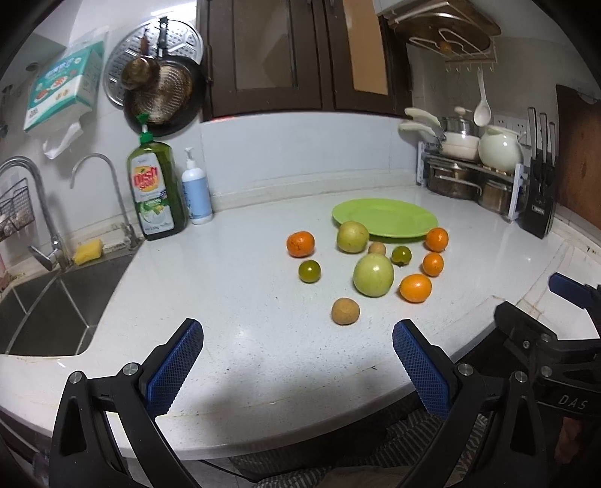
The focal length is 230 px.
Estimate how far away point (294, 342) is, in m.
0.210
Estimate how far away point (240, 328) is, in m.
0.229
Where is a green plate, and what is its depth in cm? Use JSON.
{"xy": [395, 219], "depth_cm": 45.1}
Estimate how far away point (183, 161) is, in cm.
51.5
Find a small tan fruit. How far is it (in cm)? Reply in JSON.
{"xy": [345, 311], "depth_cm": 21.4}
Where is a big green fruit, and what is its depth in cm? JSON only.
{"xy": [374, 271], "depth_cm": 24.2}
